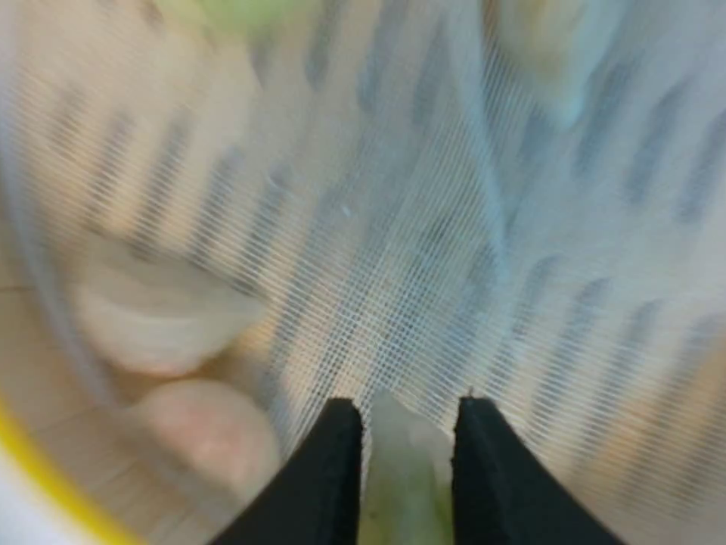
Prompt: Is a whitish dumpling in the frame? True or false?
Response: True.

